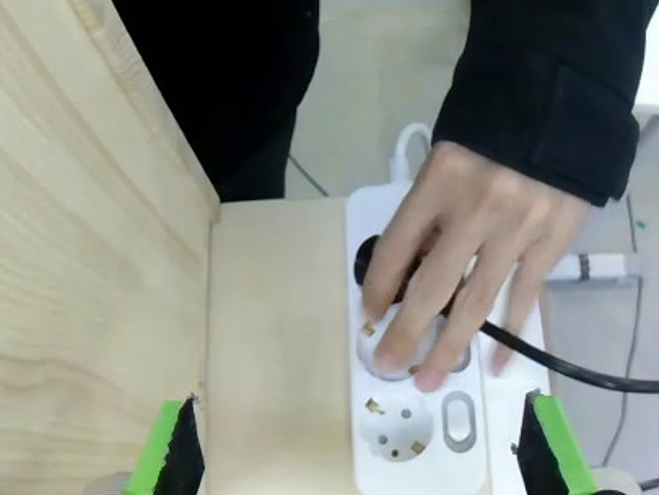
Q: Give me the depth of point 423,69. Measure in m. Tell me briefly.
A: From where the picture was taken, point 423,69 is about 1.57 m away.
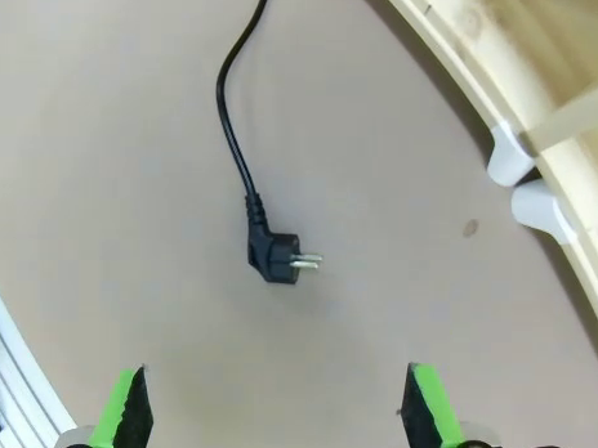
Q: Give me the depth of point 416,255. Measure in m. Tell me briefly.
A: From where the picture was taken, point 416,255 is about 0.36 m away.
